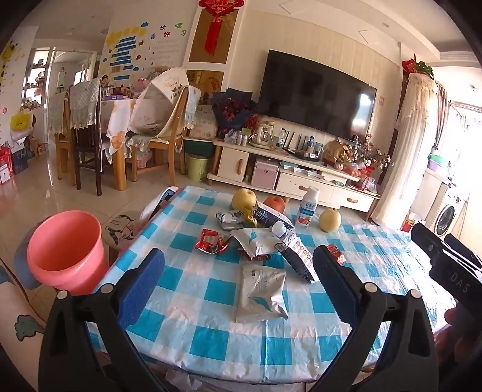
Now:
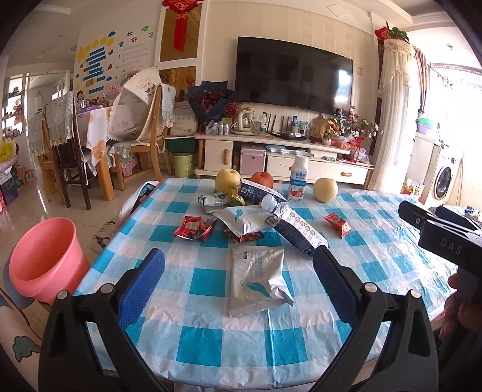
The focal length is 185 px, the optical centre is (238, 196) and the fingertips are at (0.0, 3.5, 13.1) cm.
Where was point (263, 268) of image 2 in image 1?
[267, 286]
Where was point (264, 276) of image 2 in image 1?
[267, 293]
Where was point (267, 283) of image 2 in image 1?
[269, 299]
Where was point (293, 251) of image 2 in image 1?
[293, 274]
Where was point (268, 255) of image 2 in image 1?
[273, 276]
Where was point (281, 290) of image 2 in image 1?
[280, 306]
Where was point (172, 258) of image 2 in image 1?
[190, 267]
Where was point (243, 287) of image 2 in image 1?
[249, 299]
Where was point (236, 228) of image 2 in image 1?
[249, 249]
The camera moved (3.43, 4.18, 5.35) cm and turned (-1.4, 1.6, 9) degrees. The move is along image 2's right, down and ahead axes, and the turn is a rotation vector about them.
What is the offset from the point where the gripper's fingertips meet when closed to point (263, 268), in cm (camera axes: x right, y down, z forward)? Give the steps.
Match in image 1: (267, 286)
Lens distortion: too large to triangulate
Estimated depth ≈ 29.2 cm
Right of the camera ≈ 4.2 cm
Down from the camera ≈ 12.0 cm
Offset = (right, down, depth) − fingertips = (4.2, 12.0, 29.2) − (0.0, 3.5, 13.1) = (4.2, 8.5, 16.1) cm
If I closed now, would that point be between the fingertips? no
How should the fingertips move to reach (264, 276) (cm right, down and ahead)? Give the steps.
Match in image 1: (267, 293)
Lens distortion: too large to triangulate
Estimated depth ≈ 26.3 cm
Right of the camera ≈ 4.1 cm
Down from the camera ≈ 12.2 cm
Offset = (right, down, depth) − fingertips = (4.1, 12.2, 26.3) − (0.0, 3.5, 13.1) = (4.1, 8.7, 13.2) cm
If I closed now, would that point be between the fingertips? no
